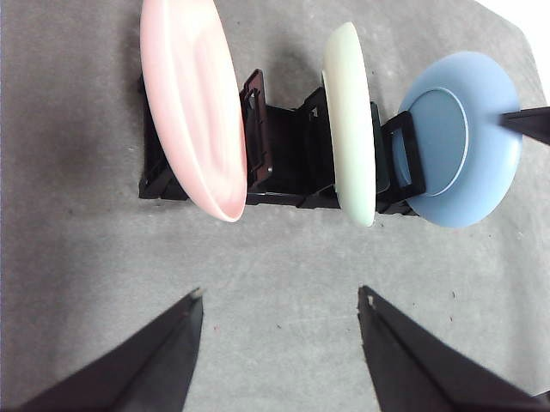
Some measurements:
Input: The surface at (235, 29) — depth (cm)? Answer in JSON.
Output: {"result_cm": 46.9}
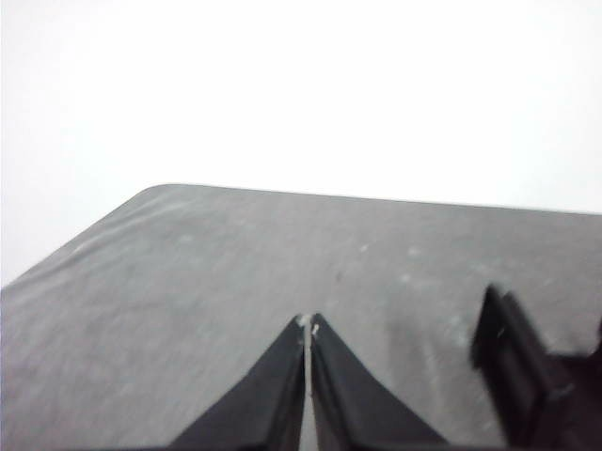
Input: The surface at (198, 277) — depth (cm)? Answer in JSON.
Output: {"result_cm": 48.4}
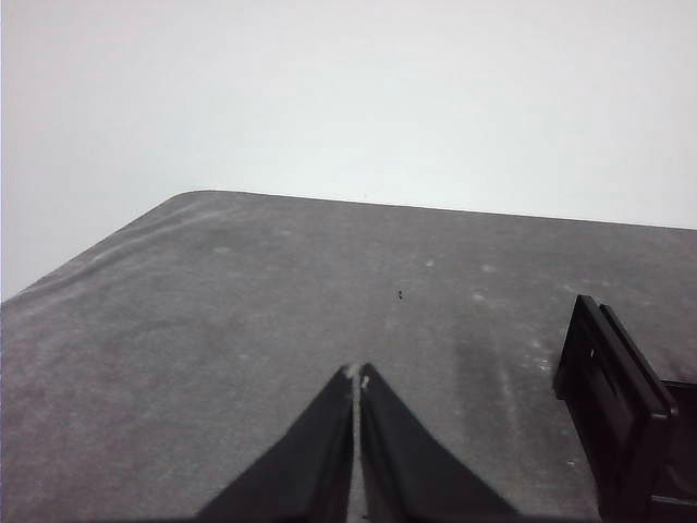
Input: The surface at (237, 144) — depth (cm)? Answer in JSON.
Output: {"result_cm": 72.9}
